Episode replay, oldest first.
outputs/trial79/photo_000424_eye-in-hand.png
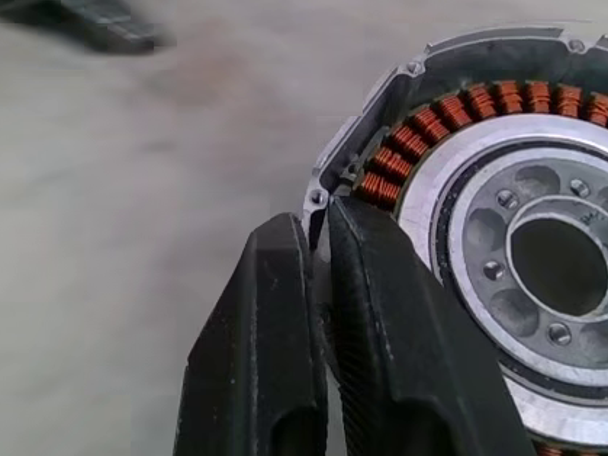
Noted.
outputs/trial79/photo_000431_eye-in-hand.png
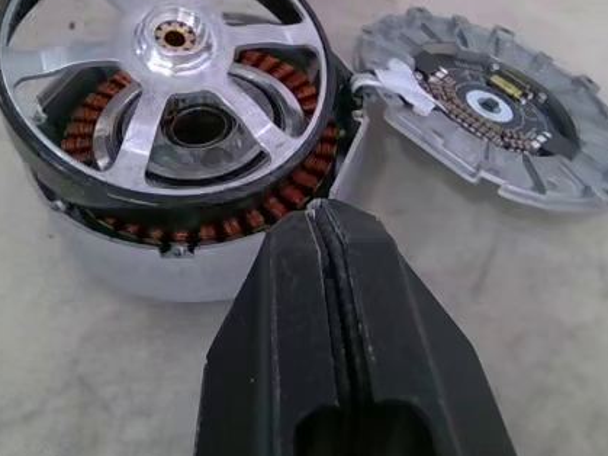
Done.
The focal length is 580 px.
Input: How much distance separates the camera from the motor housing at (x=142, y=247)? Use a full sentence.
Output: The range from the camera to the motor housing at (x=142, y=247) is 0.117 m.
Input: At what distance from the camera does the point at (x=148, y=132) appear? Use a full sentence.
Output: By my estimate, the point at (x=148, y=132) is 0.115 m from the camera.
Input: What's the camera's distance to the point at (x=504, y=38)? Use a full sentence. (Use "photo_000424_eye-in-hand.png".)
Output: The camera's distance to the point at (x=504, y=38) comes out to 0.113 m.
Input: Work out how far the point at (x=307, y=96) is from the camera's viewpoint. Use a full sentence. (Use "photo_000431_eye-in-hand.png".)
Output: The point at (x=307, y=96) is at a depth of 0.132 m.
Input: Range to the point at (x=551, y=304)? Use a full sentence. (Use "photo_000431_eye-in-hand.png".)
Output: The depth of the point at (x=551, y=304) is 0.144 m.
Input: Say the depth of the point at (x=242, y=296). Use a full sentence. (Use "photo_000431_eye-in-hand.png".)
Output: Along the camera's viewing axis, the point at (x=242, y=296) is 0.072 m out.
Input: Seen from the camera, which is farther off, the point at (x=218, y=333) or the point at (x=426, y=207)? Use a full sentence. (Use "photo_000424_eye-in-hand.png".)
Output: Comparing how far the point at (x=218, y=333) and the point at (x=426, y=207) are from the camera, the farther is the point at (x=426, y=207).
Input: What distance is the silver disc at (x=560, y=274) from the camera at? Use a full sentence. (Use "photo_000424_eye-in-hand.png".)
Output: The silver disc at (x=560, y=274) appears at a camera distance of 0.102 m.
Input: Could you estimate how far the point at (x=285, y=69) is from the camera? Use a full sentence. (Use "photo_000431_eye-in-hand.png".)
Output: The depth of the point at (x=285, y=69) is 0.135 m.
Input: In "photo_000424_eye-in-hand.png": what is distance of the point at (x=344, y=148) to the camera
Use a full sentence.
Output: In camera coordinates, the point at (x=344, y=148) has a depth of 0.105 m.
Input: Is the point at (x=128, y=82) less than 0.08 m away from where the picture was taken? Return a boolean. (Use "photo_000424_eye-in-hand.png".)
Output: False
